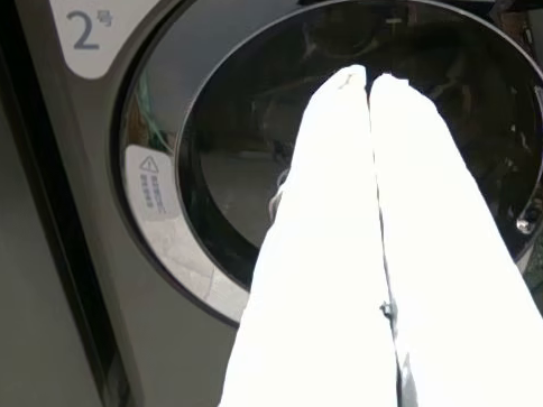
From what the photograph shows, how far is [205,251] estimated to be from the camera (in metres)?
0.871

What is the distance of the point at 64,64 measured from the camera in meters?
0.728

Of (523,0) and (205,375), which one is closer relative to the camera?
(523,0)

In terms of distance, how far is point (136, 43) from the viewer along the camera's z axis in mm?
707

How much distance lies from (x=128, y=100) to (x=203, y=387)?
0.458 metres

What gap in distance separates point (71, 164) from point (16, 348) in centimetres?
33.2

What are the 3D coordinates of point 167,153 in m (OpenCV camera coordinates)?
(-0.111, -0.055, 0.794)

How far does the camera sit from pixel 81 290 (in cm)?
102.9

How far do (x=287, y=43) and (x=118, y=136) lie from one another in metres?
0.210

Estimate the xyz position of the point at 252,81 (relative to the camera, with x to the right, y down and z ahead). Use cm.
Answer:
(-1.9, -12.4, 73.5)

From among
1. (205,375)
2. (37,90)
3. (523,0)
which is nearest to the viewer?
(523,0)

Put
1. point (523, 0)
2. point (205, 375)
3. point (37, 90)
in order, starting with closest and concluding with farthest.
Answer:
1. point (523, 0)
2. point (37, 90)
3. point (205, 375)

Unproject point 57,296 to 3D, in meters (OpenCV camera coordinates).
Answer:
(-0.280, 0.120, 0.990)

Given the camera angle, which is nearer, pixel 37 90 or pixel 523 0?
pixel 523 0

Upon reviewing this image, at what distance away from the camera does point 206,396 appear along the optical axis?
3.442ft

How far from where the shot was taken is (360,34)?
69.7 centimetres

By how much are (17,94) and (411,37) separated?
1.427 feet

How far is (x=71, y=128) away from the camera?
2.578 ft

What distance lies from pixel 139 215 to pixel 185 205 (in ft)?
0.188

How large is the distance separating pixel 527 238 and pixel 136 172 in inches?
17.85

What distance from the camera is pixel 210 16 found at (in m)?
0.684

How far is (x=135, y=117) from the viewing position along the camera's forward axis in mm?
766
